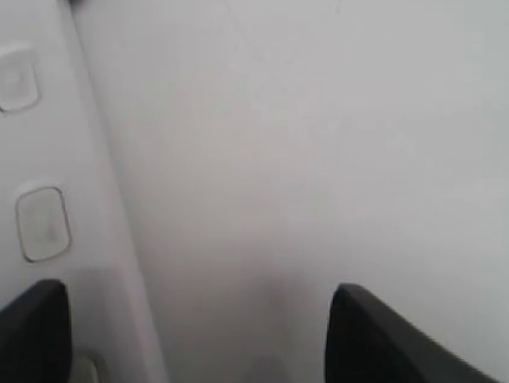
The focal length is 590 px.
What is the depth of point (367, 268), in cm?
15.3
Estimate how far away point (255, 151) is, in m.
0.170
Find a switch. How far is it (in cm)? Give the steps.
Position in the image: (41, 216)
Edge pixels: (19, 229), (66, 220)
Span in the image = √((66 - 19)² + (229 - 220)²) = 48 px
Actual span ≈ 1.1 cm
Depth = focal length · actual span / span in the image = 590 · 1.1 / 48 = 13.5 cm
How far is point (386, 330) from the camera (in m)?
0.096
